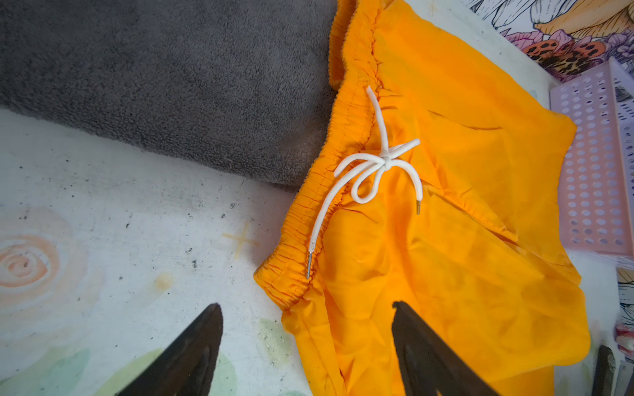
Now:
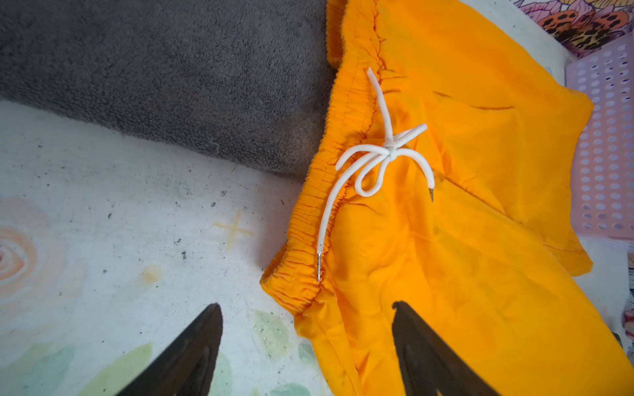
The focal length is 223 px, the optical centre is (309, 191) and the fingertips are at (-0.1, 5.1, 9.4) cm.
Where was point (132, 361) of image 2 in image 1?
[143, 365]
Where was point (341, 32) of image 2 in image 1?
[342, 56]
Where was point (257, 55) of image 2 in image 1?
[267, 80]
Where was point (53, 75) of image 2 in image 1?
[88, 98]
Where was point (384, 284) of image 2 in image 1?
[375, 290]
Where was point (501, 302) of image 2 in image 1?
[490, 312]
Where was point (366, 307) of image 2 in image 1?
[353, 311]
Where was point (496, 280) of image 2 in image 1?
[487, 290]
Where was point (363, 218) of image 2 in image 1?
[358, 224]
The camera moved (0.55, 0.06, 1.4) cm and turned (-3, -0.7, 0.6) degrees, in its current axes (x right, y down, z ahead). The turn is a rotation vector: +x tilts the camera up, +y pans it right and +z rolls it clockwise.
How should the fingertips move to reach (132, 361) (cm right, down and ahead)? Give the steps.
In image 1: (143, 365)
Lens distortion: small
Without the rotation = (143, 365) rotated by (3, 0.7, -0.6) degrees = (155, 347)
Disparity in x = 155 − 132 = 23 px
Pixels from centre = 155 − 309 = -154 px
Depth = (focal length × move right − pixels from centre × move ahead) ÷ disparity = (223 × 0.55 − (-154) × 1.4) ÷ 23 = (122.65 − (-215.6)) ÷ 23 = 338.25 ÷ 23 = 14.7 cm
Right of the camera ≈ -11.7 cm
Down from the camera ≈ 10.5 cm
From the fingertips = (right, down, depth) − fingertips = (-11.7, 10.5, 14.7) − (-0.1, 5.1, 9.4) = (-11.6, 5.4, 5.3) cm
If I closed now, would that point be between the fingertips? no
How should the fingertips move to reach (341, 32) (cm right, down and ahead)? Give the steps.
In image 1: (342, 56)
Lens distortion: small
Without the rotation = (342, 56) rotated by (3, 0.7, -0.6) degrees = (344, 39)
Disparity in y = 39 − 32 = 7 px, too small to triangulate
Estimated depth ≈ 18.9 cm
Right of the camera ≈ 2.7 cm
Down from the camera ≈ -12.6 cm
From the fingertips = (right, down, depth) − fingertips = (2.7, -12.6, 18.9) − (-0.1, 5.1, 9.4) = (2.8, -17.7, 9.5) cm
If I closed now, would that point be between the fingertips? no
